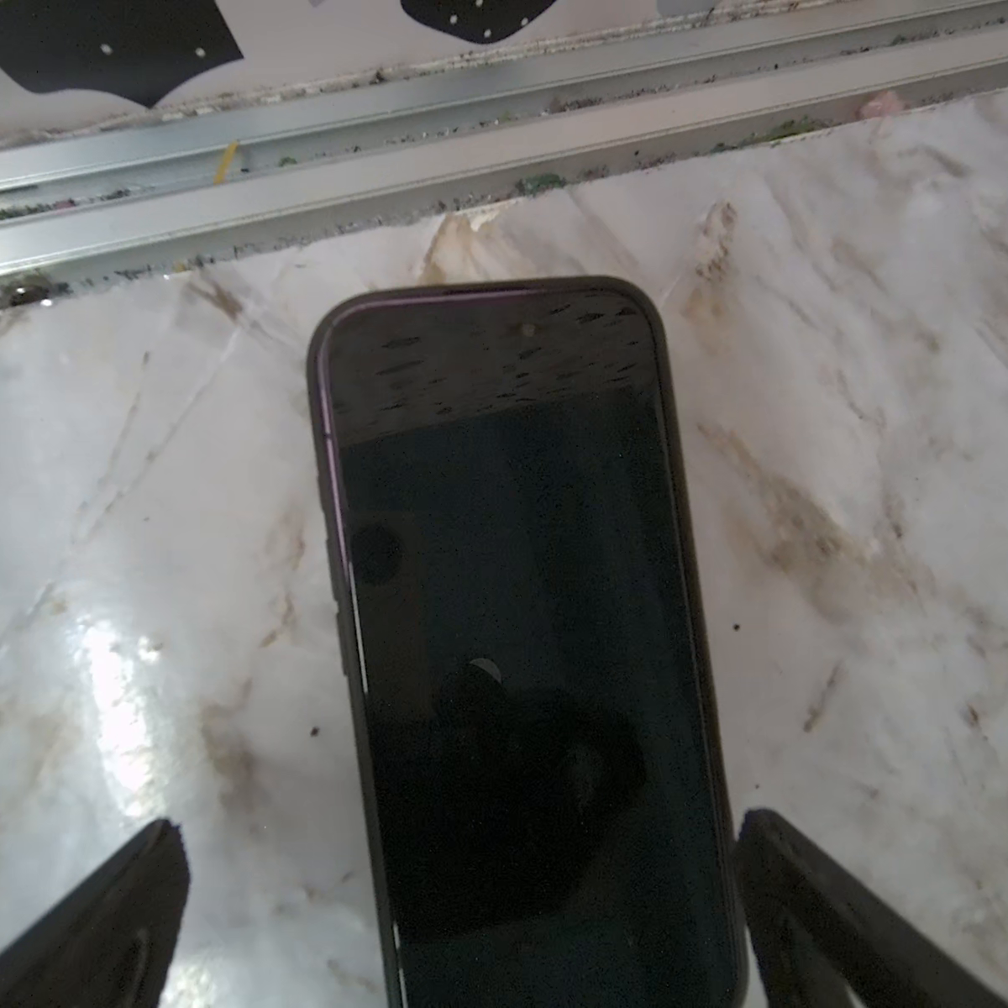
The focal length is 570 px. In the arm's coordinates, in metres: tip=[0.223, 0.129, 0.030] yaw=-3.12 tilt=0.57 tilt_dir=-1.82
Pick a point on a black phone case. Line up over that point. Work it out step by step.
Black phone case: pixel (376, 852)
Going straight down, the gripper lands at: (436, 813)
Offset right in the image ≈ -0.011 m
Offset up in the image ≈ -0.007 m
Image right, in the arm's axes = (cos(yaw), sin(yaw)) = (cos(-3.12), sin(-3.12)) = (-1.000, -0.022)
Image up, in the arm's axes = (-sin(yaw), cos(yaw)) = (0.022, -1.000)
Move = offset right · image right + offset up · image up = -0.011 · (-1.000, -0.022) + (-0.007) · (0.022, -1.000) = (0.011, 0.007) m
New position = tip + move = (0.223, 0.129) + (0.011, 0.007) = (0.234, 0.136) m
Distance to move = √(0.011² + 0.007²) = 0.013 m
Lined up before the move (within 0.02 m)? 0.013 < 0.02, so yes
